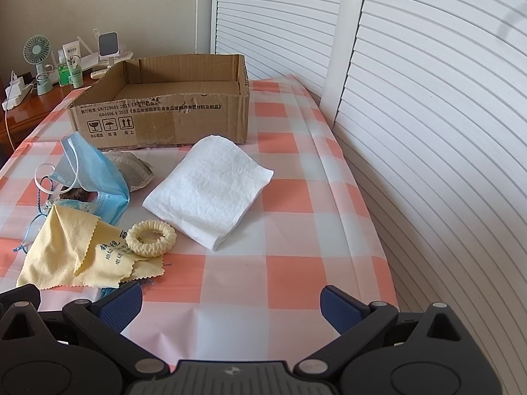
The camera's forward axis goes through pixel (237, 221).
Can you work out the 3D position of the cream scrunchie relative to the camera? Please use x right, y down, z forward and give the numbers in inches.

-2.7, 1.0, 9.7

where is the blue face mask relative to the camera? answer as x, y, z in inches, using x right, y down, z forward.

-5.7, -2.1, 9.5

